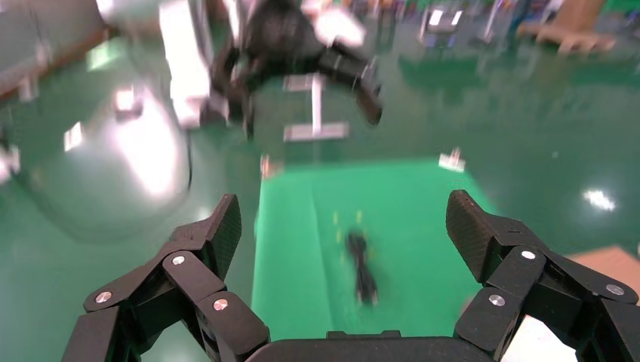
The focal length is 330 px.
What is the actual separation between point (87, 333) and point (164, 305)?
0.87 inches

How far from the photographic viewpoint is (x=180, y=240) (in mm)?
111

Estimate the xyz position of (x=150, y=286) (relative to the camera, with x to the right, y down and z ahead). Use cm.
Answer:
(-5.0, 3.0, 9.6)

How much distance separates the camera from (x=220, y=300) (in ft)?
0.27

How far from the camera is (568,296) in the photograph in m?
0.09

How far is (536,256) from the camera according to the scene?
98 mm

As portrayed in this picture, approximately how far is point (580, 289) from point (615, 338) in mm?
14

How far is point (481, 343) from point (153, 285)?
3.48 inches

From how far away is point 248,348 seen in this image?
72 millimetres

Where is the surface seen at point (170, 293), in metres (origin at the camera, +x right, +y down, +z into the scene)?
(-0.044, 0.032, 0.095)

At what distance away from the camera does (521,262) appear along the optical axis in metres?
0.10

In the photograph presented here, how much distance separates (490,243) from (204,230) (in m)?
0.10

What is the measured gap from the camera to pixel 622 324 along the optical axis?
7.8cm

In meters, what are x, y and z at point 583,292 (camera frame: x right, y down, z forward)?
(0.071, 0.029, 0.089)

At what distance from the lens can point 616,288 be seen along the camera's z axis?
0.09m

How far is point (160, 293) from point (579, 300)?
11.7cm

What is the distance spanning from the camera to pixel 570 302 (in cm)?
9.1
